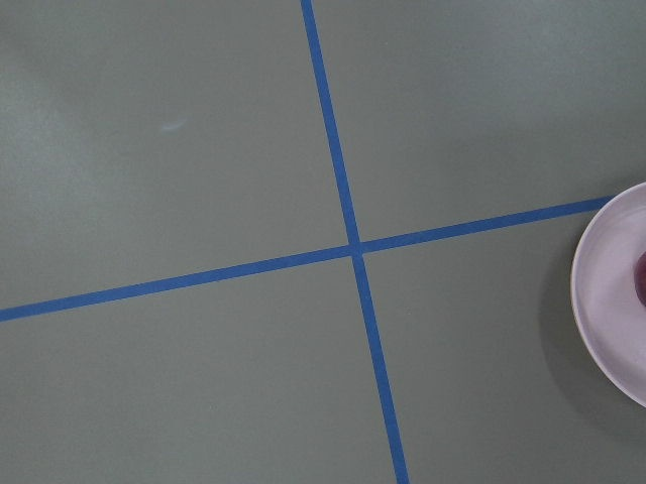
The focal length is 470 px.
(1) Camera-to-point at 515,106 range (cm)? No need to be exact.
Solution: It's roughly 43 cm from the lens.
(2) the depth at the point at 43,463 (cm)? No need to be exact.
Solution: 39 cm.
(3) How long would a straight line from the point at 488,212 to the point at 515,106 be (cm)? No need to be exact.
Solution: About 10 cm apart.
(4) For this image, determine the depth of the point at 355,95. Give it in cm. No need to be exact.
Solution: It's about 43 cm away.
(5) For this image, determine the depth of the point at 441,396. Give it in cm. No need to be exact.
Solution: 39 cm from the camera.
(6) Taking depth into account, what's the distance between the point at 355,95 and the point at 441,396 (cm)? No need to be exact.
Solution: Somewhere around 28 cm.
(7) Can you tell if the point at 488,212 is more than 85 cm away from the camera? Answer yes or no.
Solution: No
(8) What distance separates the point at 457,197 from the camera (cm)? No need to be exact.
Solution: That's 42 cm.
